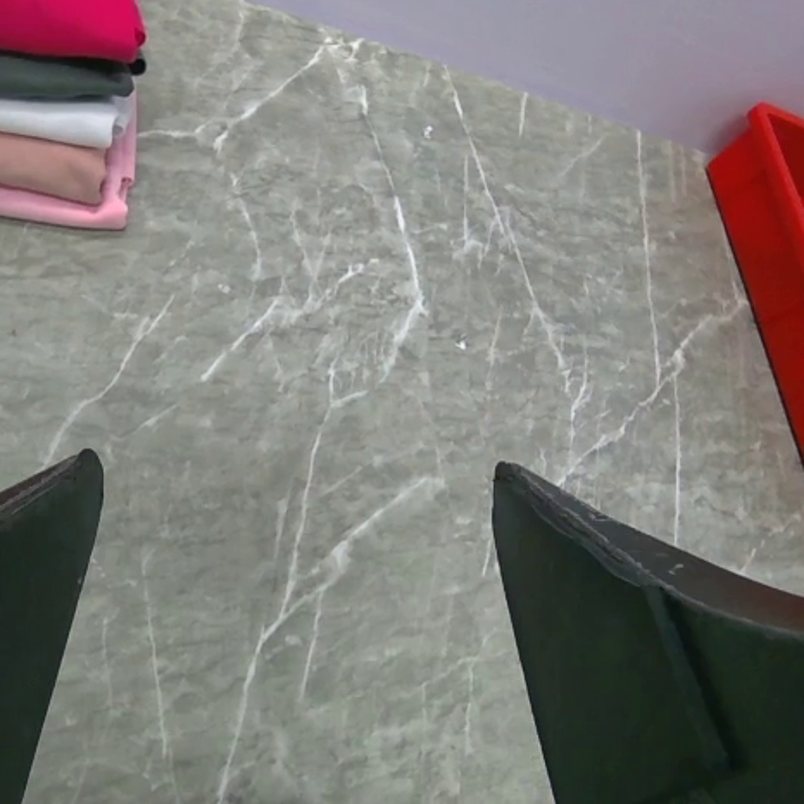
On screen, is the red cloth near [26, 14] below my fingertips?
No.
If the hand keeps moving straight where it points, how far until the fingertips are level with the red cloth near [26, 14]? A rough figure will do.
About 25 centimeters.
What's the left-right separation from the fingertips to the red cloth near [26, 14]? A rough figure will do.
Left by 13 centimeters.
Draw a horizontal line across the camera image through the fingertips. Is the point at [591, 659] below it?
Yes.
